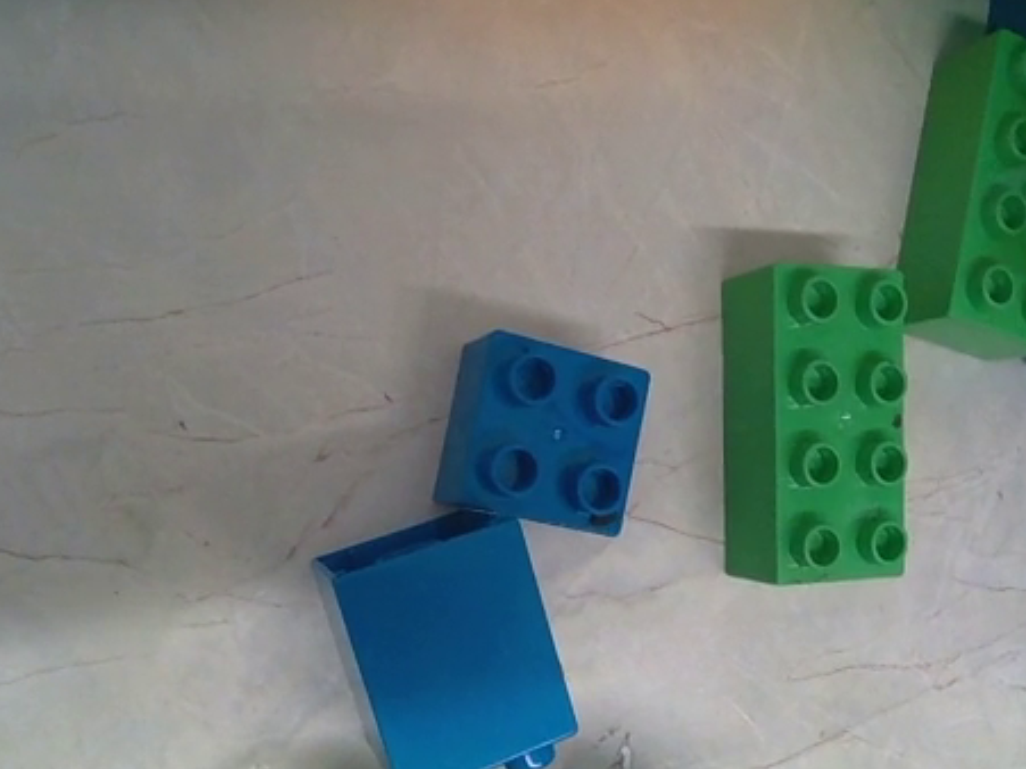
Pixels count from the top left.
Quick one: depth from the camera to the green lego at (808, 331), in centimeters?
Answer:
Looks like 17.7 centimeters.
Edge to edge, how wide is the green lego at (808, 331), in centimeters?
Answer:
Close to 3.6 centimeters.
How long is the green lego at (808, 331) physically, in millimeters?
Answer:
That's around 62 millimeters.
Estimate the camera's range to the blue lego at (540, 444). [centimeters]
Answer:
Looks like 16.0 centimeters.
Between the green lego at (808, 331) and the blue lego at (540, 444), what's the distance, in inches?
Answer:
Just about 2.4 inches.
